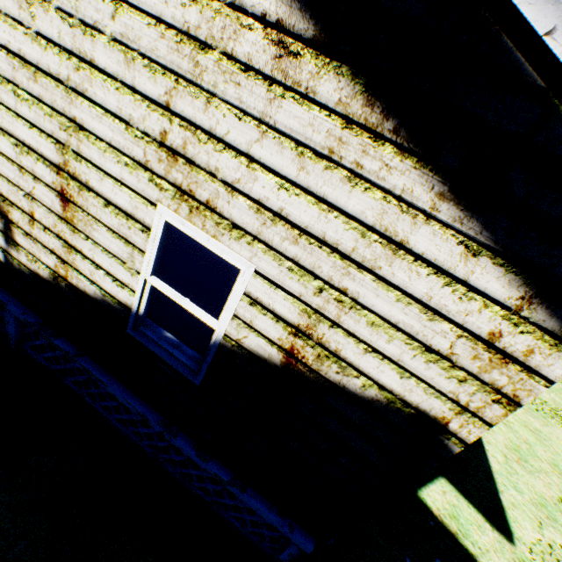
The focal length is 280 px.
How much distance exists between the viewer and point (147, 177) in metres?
2.41

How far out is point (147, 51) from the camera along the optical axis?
6.74 ft

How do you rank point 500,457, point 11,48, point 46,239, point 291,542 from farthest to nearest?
point 500,457
point 291,542
point 46,239
point 11,48

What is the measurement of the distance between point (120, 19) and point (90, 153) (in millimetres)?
1066

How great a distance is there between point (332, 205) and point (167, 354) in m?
2.39

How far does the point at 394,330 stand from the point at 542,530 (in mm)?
8103

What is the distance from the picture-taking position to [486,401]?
1.96 m

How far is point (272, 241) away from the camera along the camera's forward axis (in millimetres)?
2170

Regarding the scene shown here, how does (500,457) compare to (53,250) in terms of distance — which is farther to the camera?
(500,457)

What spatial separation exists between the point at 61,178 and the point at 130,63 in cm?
138

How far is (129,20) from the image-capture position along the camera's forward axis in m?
2.03

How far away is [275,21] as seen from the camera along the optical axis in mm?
1700

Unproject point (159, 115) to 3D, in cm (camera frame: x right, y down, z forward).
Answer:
(-95, -129, 218)

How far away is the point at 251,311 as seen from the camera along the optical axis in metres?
2.46

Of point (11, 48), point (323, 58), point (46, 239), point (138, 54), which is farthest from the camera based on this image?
point (46, 239)

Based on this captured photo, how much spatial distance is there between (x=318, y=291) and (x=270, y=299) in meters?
0.43

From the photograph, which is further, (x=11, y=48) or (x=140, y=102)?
(x=11, y=48)

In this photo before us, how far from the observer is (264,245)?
2207 mm

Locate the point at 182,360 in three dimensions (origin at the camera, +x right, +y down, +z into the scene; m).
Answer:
(-1.08, 0.87, 3.06)

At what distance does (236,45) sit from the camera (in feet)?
5.98

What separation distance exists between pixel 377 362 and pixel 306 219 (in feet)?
4.00

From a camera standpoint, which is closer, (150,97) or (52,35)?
(150,97)

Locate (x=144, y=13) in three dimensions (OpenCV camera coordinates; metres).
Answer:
(-0.96, -1.88, 1.97)
